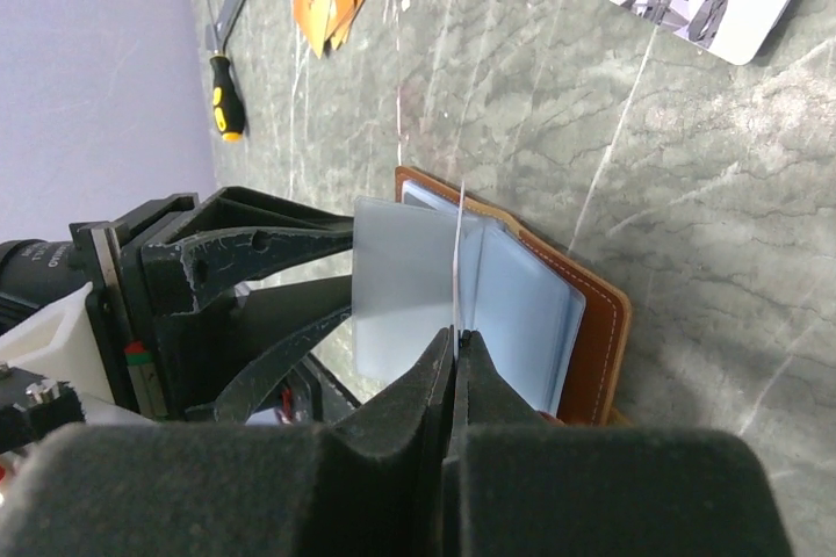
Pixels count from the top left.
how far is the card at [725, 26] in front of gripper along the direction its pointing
around 1.7 in

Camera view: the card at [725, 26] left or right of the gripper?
right

